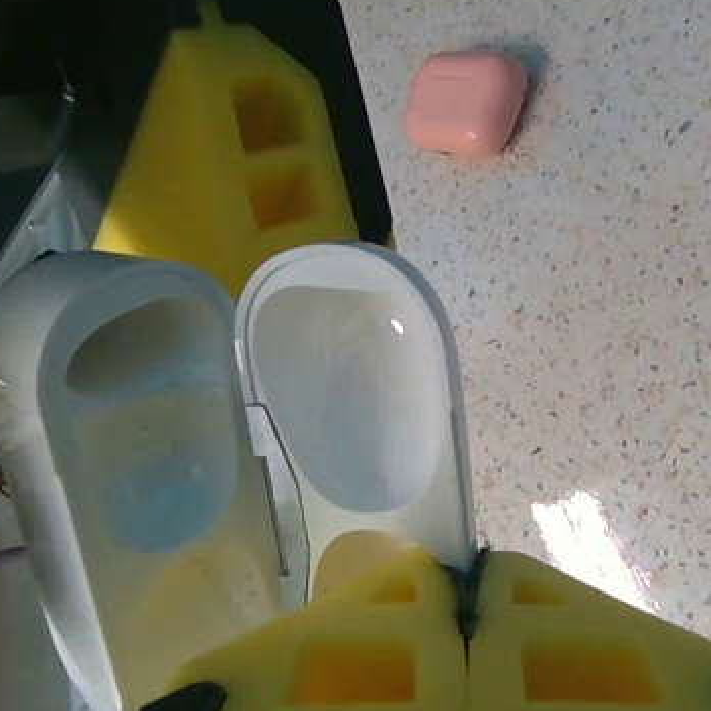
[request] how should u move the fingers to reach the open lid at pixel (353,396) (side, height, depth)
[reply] left by 13 millimeters, up by 26 millimeters, forward by 3 millimeters
